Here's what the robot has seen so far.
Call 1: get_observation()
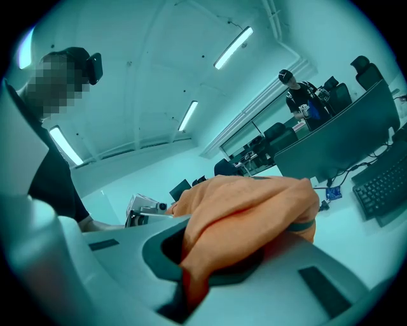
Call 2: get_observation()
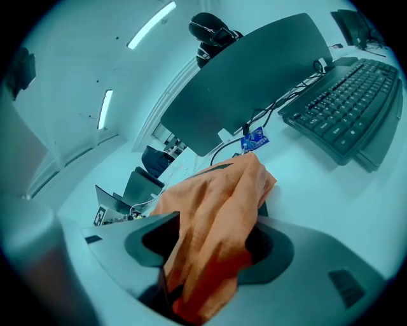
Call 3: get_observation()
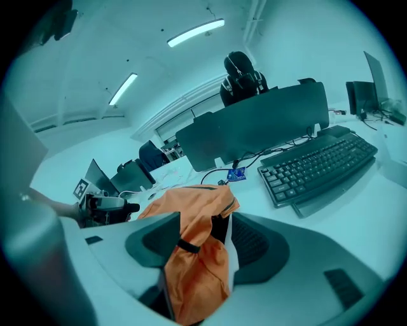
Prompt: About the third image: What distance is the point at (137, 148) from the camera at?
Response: ~3.27m

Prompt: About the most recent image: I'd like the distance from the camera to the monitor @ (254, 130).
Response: ~0.37m

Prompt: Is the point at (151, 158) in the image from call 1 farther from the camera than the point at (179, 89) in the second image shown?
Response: yes

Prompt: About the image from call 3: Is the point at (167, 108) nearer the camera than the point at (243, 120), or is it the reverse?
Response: the point at (243, 120)

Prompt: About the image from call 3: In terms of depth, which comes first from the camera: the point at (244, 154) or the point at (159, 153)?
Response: the point at (244, 154)

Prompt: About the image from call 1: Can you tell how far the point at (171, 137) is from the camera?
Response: ~3.79m

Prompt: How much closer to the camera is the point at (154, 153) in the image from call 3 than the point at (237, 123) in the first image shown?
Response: 1.80m

